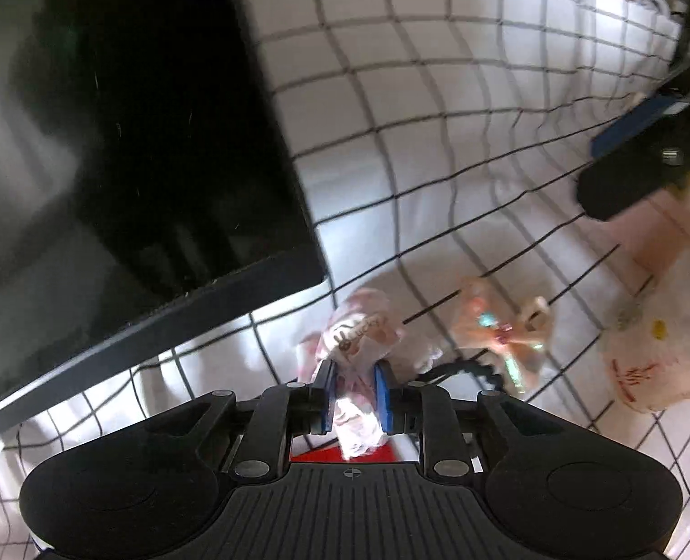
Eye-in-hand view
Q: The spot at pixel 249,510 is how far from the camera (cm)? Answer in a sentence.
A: It's about 4.6 cm away.
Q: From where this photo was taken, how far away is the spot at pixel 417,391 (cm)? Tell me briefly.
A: About 9.5 cm.
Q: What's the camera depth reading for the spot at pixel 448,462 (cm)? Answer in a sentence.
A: Its depth is about 5.9 cm.
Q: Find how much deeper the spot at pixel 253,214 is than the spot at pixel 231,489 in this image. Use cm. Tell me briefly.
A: Looks like 2.4 cm.
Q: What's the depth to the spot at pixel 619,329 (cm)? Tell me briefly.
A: About 14.6 cm.
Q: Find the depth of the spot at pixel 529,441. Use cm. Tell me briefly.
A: Approximately 6.1 cm.
